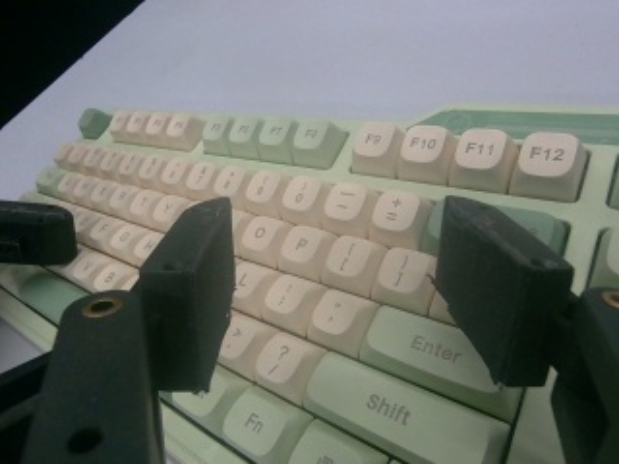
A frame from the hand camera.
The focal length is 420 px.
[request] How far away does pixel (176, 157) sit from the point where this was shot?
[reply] 20.3 centimetres
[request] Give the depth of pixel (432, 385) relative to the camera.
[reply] 10.7 centimetres
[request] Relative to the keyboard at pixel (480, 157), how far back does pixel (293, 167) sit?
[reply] 4.5 centimetres
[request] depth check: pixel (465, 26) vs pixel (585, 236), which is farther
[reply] Pixel (465, 26)
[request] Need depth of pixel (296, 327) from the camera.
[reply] 13.1 centimetres
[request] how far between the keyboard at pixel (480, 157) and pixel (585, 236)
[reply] 3.7 centimetres
